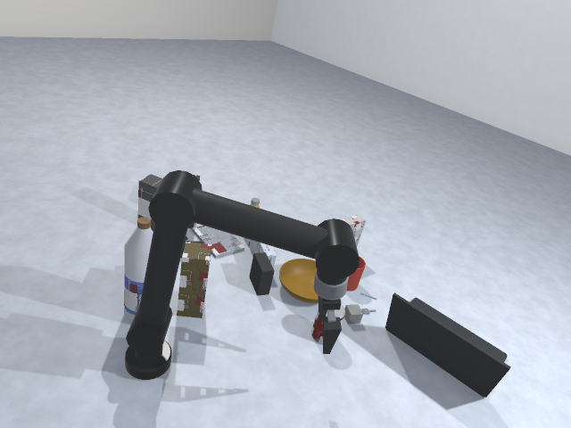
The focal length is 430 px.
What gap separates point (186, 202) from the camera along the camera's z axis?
76.2 centimetres

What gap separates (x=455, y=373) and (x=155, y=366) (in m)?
0.802

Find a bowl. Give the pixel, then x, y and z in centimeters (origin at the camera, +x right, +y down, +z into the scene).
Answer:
(299, 279), at (4.6, 21.9, 142.4)

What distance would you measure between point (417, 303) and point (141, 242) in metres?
0.914

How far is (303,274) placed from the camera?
1.441 meters

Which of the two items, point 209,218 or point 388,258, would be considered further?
point 388,258

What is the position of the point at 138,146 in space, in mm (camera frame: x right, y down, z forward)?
(-698, -320, 2032)

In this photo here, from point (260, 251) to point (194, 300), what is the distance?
1.022ft

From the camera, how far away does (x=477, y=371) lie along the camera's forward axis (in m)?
1.104

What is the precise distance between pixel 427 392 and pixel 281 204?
3.124 ft

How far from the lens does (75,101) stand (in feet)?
7.705

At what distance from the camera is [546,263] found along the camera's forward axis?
185.3 cm

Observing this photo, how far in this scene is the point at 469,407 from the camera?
112.3 cm

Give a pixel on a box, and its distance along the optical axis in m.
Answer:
(194, 279), 1.126 m

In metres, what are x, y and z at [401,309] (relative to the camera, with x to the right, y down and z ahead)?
(0.320, 0.264, 1.176)

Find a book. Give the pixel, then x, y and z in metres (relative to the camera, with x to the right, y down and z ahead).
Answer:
[219, 241], at (-0.234, 0.096, 1.504)

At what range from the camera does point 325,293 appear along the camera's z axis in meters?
0.868

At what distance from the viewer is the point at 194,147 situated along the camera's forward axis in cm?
214.4

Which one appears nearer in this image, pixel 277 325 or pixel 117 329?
pixel 117 329

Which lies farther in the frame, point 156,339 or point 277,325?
point 277,325
